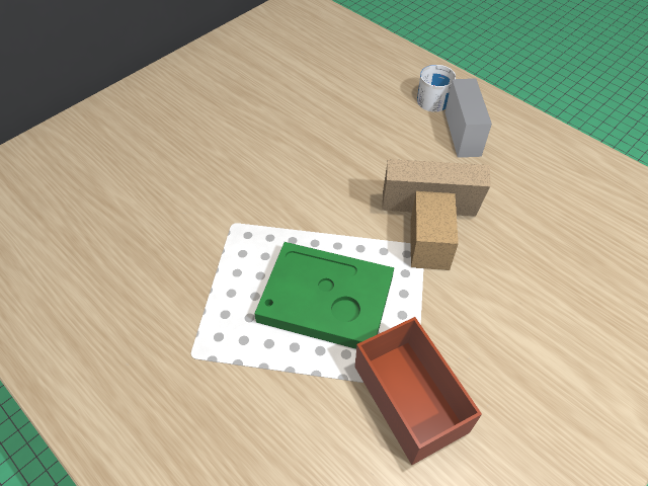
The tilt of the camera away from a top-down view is 36°.
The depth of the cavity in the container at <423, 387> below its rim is 58 mm.
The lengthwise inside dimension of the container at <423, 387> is 119 mm.
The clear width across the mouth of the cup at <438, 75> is 54 mm.
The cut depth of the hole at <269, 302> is 14 mm.
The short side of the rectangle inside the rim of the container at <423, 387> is 69 mm.
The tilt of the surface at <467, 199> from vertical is 12°.
